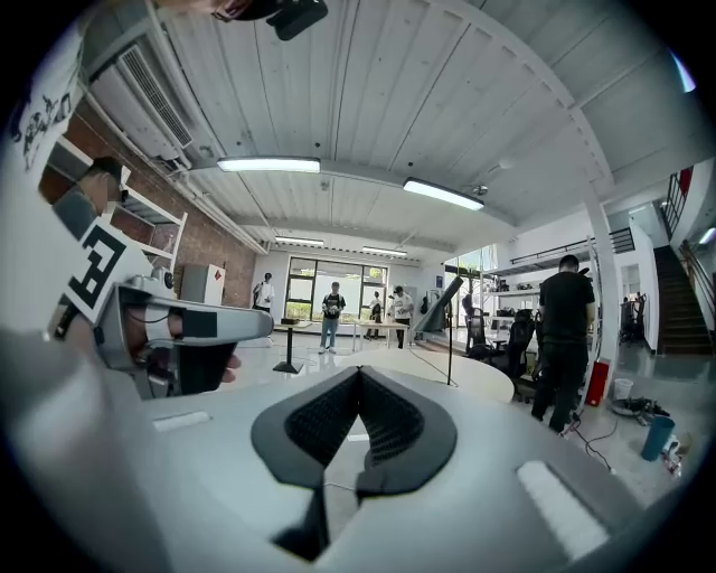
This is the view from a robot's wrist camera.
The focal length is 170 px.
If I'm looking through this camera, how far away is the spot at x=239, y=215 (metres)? 2.76m
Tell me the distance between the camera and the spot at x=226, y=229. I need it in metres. 2.78m
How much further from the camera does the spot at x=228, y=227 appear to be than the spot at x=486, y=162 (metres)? 1.34m
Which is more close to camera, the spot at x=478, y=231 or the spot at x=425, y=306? The spot at x=478, y=231
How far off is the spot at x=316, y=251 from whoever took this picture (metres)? 4.17m
